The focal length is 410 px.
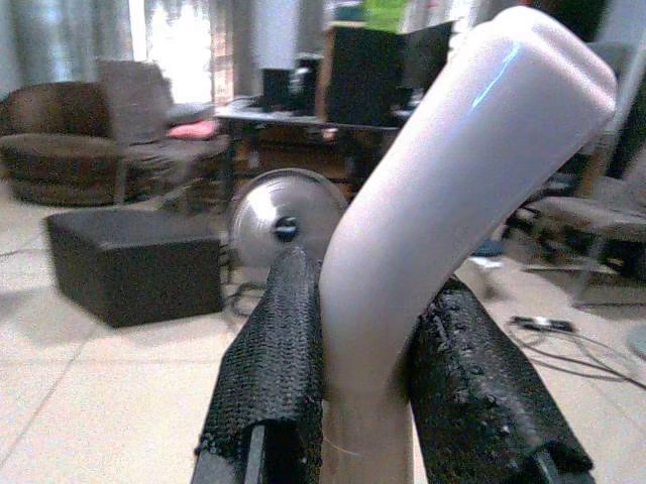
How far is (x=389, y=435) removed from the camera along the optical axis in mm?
83

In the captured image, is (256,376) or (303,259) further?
(303,259)

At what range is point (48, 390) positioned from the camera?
975mm

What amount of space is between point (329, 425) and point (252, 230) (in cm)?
122.9

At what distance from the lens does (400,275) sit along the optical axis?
0.07 meters

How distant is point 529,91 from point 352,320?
4.5 centimetres

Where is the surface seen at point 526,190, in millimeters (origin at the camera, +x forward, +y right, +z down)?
(67, 34, -8)

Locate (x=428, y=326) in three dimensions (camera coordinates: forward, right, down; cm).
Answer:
(7.1, 1.8, 1.5)

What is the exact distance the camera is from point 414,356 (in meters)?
0.07

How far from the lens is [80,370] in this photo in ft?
3.40

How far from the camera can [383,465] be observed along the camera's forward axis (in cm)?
8.6

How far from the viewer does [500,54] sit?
0.203 ft

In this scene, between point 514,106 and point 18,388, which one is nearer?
point 514,106

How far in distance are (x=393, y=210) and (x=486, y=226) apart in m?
0.02

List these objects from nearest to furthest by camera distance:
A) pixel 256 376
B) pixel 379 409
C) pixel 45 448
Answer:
pixel 256 376 < pixel 379 409 < pixel 45 448

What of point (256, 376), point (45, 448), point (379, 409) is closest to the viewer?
point (256, 376)

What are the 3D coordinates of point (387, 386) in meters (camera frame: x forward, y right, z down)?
(0.076, 0.012, 0.028)

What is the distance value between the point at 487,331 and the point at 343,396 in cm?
2.9

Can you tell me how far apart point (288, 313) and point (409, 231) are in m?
0.02

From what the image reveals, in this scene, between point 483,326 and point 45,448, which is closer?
point 483,326

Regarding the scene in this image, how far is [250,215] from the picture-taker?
129.3 cm

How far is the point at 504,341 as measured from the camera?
6.7 centimetres
